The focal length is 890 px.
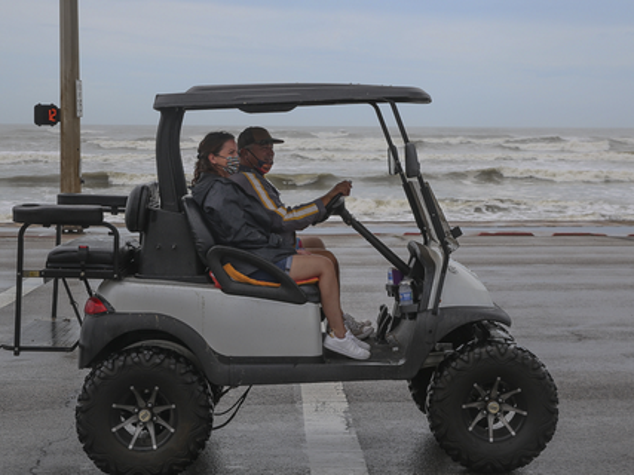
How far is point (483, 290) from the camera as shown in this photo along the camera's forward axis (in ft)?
15.8

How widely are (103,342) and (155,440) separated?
56 cm

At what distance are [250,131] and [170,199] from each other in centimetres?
56

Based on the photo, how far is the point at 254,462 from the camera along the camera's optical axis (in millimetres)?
4847

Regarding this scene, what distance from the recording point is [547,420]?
4553 mm

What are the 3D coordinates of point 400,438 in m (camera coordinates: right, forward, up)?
(0.49, 5.22, -1.18)

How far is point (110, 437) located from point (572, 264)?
9322mm

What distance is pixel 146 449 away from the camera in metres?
4.52

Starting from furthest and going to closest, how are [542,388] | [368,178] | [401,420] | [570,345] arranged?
[368,178]
[570,345]
[401,420]
[542,388]

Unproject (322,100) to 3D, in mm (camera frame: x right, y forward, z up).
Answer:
(30, 4480, 689)

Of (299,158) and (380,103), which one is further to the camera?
(299,158)

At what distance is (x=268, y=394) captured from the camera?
618 centimetres

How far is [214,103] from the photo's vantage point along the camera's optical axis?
449cm

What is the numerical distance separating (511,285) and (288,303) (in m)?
6.68

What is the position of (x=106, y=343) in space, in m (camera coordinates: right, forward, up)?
(-1.07, 4.59, -0.54)

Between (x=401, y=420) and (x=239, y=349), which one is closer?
(x=239, y=349)

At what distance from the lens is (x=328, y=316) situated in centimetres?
467

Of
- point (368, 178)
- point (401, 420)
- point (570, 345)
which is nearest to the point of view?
point (401, 420)

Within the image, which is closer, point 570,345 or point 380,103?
point 380,103

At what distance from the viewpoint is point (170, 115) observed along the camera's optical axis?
4.64 m

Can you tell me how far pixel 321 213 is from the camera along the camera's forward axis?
14.8 ft

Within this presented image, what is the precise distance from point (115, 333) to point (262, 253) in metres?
0.85

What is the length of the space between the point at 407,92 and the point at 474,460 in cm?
192
